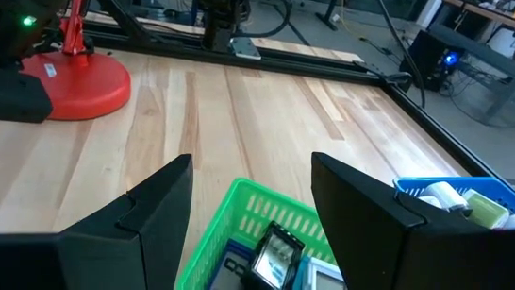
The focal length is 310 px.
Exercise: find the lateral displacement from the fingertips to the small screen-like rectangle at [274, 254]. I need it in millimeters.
24 mm to the right

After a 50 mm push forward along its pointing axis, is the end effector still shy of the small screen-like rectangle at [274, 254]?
yep

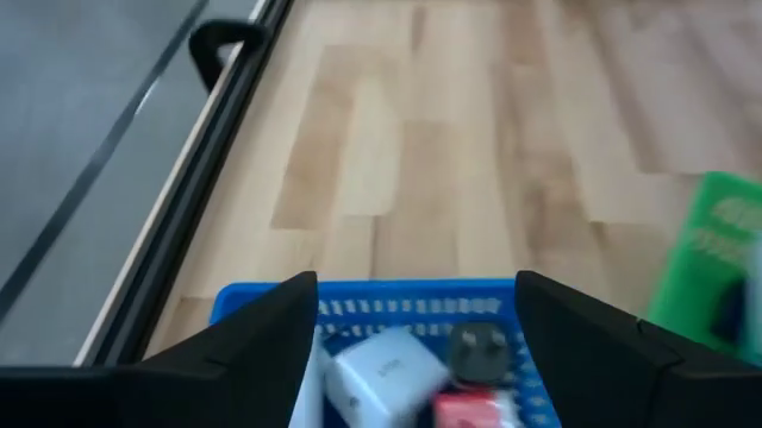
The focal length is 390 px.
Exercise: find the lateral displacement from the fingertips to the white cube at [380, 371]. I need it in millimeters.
12 mm to the left

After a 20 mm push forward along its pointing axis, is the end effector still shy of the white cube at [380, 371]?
yep

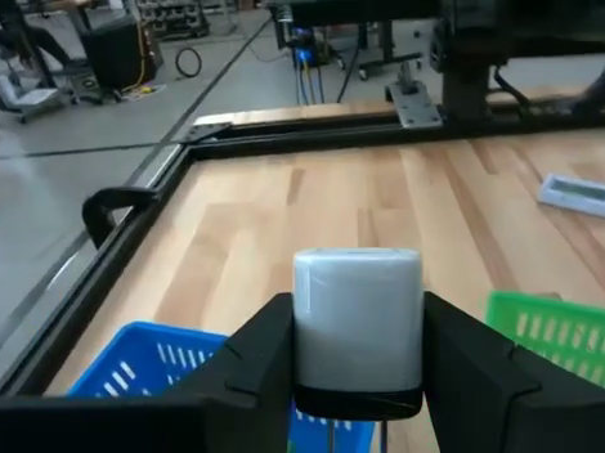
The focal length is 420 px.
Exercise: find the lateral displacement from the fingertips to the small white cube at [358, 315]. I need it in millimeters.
2 mm to the left

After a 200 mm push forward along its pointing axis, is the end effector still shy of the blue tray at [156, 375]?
nope

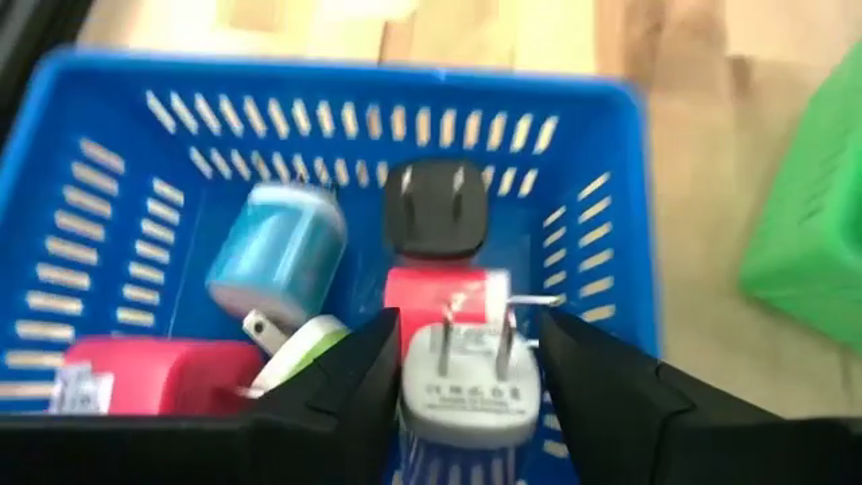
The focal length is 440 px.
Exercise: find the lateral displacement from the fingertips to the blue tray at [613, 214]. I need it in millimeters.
35 mm to the right

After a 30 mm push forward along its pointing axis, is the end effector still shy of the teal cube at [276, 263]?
nope

